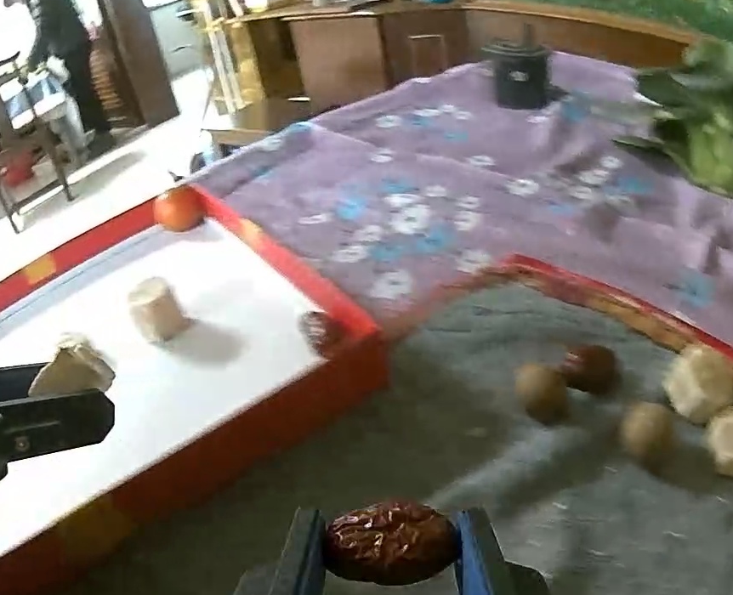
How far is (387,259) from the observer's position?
309 millimetres

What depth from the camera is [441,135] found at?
0.451 m

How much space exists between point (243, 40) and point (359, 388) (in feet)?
7.021

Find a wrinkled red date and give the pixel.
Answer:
(389,541)

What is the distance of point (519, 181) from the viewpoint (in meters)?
0.362

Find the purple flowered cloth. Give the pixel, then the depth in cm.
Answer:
(445, 196), 35.8 cm

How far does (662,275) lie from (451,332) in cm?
12.8

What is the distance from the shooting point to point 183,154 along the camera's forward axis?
9.016ft

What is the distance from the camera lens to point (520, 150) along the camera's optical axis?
1.339ft

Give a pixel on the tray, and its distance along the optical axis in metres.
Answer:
(122, 520), 0.168 metres

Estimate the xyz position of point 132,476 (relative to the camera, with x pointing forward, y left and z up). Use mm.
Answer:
(164, 84, -60)

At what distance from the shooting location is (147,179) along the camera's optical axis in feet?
8.448

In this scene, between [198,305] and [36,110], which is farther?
[36,110]

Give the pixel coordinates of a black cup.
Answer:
[519, 73]

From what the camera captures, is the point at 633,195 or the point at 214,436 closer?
the point at 214,436

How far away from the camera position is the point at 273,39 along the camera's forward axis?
6.687 ft

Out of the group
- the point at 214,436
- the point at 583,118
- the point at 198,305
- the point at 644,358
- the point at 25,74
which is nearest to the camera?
the point at 214,436

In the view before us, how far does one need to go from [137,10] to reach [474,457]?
381.2 centimetres

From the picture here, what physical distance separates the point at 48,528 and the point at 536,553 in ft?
0.568

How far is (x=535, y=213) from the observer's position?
12.88 inches

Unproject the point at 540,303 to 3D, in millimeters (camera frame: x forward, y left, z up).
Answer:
(244, -84, -1)
